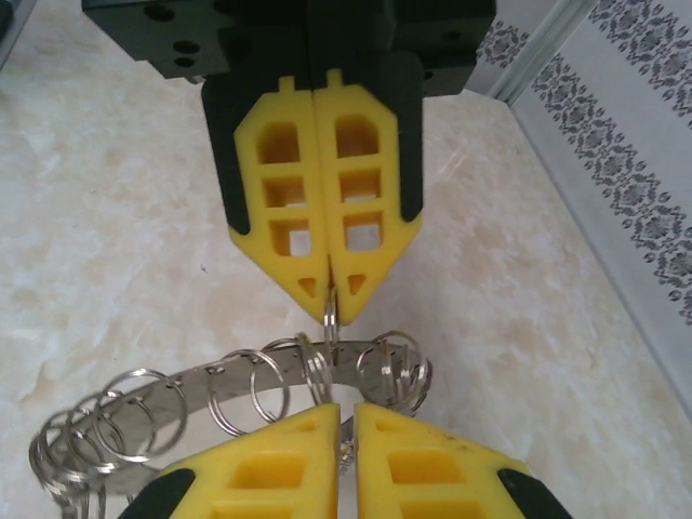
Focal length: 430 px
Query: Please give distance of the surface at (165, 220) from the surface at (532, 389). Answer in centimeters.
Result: The distance is about 37 cm.
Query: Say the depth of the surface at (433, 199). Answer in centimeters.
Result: Estimated at 52 cm.
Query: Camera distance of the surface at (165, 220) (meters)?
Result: About 0.35 m from the camera.
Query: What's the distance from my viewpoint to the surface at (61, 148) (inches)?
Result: It's roughly 14 in from the lens.
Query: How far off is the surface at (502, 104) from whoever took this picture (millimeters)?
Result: About 780 mm.
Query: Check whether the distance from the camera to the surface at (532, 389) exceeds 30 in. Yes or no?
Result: No
